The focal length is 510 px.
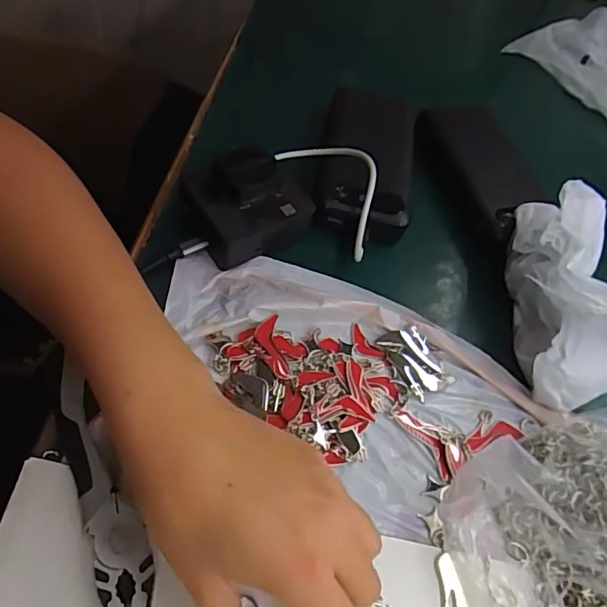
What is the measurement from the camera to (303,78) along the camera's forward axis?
922mm

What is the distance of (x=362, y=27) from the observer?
0.811 m

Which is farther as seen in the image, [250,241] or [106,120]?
[106,120]

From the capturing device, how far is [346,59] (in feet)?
2.872

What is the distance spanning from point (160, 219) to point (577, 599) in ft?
1.133

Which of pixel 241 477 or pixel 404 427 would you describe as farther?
pixel 404 427

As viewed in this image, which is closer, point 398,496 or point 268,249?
point 398,496

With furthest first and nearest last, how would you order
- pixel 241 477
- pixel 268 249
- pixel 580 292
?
pixel 268 249 > pixel 580 292 > pixel 241 477

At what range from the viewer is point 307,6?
773mm

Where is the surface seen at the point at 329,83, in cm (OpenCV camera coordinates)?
(3.6, -38.2, 93.2)

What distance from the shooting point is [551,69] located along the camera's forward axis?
1.933 feet

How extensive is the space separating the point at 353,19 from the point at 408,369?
642 mm

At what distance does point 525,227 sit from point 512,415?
134 mm

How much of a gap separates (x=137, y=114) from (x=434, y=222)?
513mm

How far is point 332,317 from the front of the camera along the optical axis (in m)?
0.358

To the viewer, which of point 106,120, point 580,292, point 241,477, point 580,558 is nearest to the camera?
point 241,477

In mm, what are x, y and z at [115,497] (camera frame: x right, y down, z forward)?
(-99, 101, 250)

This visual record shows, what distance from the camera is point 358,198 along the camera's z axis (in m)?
0.395

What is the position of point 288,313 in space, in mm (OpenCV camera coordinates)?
(-13, 7, 345)

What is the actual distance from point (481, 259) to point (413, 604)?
269 millimetres

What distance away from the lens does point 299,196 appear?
0.382 m

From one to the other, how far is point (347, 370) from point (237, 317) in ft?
0.259

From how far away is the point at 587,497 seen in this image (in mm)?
304
